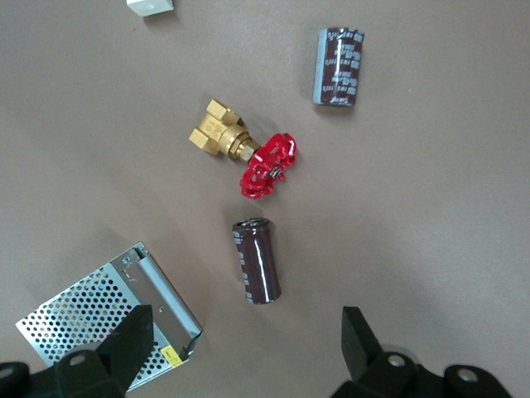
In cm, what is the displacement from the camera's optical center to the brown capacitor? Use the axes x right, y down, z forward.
-0.8, 4.3, 23.8
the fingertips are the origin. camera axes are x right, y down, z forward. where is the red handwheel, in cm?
1.1, -8.6, 4.3
